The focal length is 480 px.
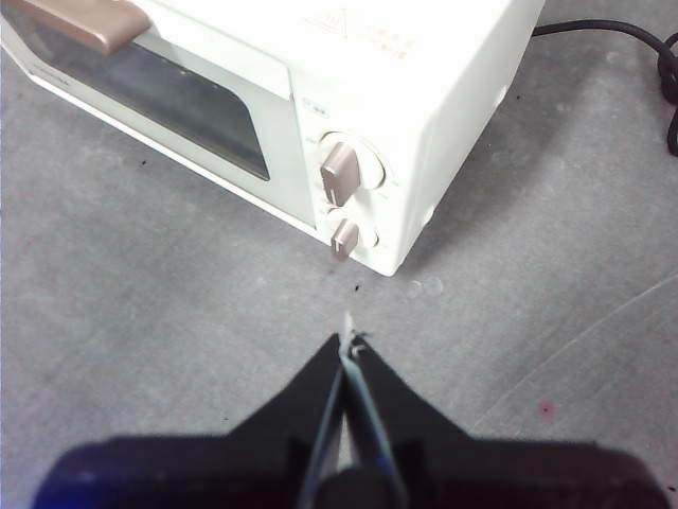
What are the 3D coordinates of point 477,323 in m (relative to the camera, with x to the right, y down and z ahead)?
(0.097, 0.053, 0.357)

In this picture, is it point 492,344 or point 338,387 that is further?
point 492,344

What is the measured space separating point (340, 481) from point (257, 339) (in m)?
0.266

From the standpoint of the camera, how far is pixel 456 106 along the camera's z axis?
0.726 feet

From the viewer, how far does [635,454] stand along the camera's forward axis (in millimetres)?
322

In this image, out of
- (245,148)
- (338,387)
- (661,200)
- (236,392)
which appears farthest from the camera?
(661,200)

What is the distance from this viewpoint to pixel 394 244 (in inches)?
11.47

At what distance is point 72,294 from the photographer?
36.7 centimetres

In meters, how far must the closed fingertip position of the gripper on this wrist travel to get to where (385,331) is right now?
0.236

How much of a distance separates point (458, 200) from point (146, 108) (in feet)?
0.814

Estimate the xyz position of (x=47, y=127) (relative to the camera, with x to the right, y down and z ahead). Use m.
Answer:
(-0.268, -0.112, 0.429)

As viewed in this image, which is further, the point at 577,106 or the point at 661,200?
the point at 577,106

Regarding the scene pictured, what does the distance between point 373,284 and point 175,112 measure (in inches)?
7.33

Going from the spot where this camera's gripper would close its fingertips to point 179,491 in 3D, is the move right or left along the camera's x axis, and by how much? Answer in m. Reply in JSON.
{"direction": "left", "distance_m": 0.019}

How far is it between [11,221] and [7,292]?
0.206 feet

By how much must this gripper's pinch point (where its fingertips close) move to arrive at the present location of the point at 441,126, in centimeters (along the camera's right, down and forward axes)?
(4.1, -8.6, 9.0)

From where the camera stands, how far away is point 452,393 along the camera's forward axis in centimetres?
33.8

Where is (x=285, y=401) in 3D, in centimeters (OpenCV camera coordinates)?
(-1.2, 2.8, 9.1)

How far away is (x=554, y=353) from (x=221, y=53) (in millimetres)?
294

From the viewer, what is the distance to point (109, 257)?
379 mm

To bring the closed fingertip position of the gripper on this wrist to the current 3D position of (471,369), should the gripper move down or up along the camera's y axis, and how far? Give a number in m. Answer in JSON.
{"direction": "down", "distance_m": 0.054}

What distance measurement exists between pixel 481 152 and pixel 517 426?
0.225 m

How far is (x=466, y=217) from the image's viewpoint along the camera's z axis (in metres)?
0.392

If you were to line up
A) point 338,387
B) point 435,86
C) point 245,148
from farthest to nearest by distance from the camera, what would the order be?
point 245,148, point 435,86, point 338,387

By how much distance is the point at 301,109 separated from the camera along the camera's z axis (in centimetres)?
22.4

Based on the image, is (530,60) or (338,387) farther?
(530,60)

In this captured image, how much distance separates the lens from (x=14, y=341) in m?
0.352
